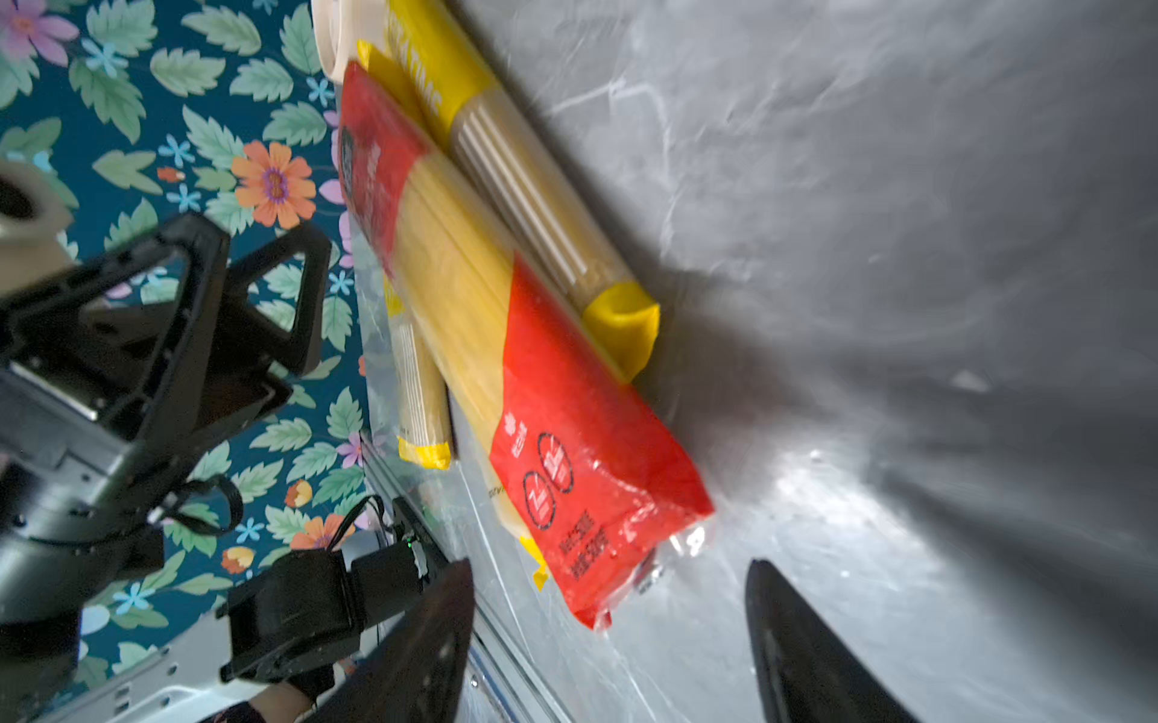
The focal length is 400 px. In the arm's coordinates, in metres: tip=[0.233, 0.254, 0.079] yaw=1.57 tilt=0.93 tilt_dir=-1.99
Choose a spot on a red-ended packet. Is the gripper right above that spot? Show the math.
Red-ended packet: at (597, 473)
Spot straight below the gripper: (601, 579)
Error right in the picture ≈ -0.021 m
Error up in the picture ≈ 0.013 m
Picture right, in the arm's axes = (cos(yaw), sin(yaw)) = (cos(1.57), sin(1.57)) = (0.001, 1.000)
Picture up, in the arm's axes = (-sin(yaw), cos(yaw)) = (-1.000, 0.001)
Move = error right × picture right + error up × picture up = -0.021 × (0.001, 1.000) + 0.013 × (-1.000, 0.001) = (-0.013, -0.021) m
Target = tip + move = (0.233, 0.254) + (-0.013, -0.021) = (0.220, 0.233) m
Length of the move = √((-0.013)² + (-0.021)²) = 0.025 m
Lined up (within 0.02 m)? 0.025 ≥ 0.02, so no
